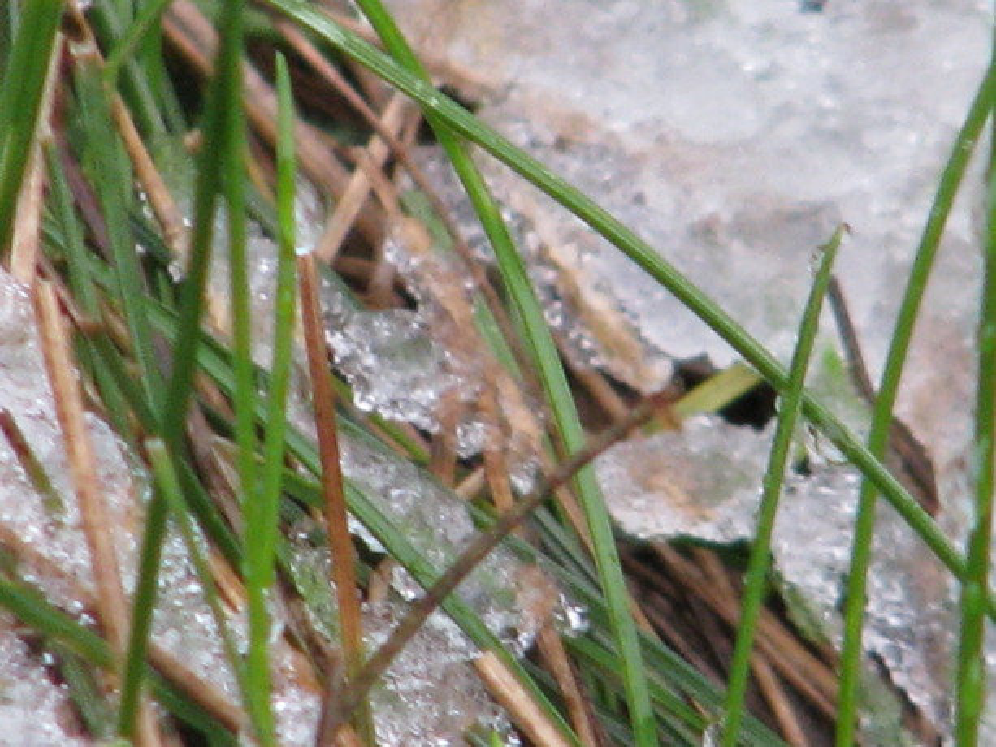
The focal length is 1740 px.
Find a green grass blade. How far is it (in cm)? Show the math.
Location: (116, 216)
Endpoints: (86, 64), (151, 395)
Size in pixels = √((151 − 86)² + (395 − 64)²) = 337 px
Real size ≈ 3.6 cm
Distance from the camera = focal length × real size ÷ size in pixels = 1740 × 3.6 ÷ 337 = 18.6 cm
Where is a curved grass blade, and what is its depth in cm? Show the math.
Location: (772, 494)
Endpoints: (723, 742), (840, 226)
Size in pixels = √((840 − 723)² + (742 − 226)²) = 529 px
Real size ≈ 5.0 cm
Distance from the camera = focal length × real size ÷ size in pixels = 1740 × 5.0 ÷ 529 = 16.4 cm
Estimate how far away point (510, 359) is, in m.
0.21
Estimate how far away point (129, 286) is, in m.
0.18
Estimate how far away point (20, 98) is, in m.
0.17
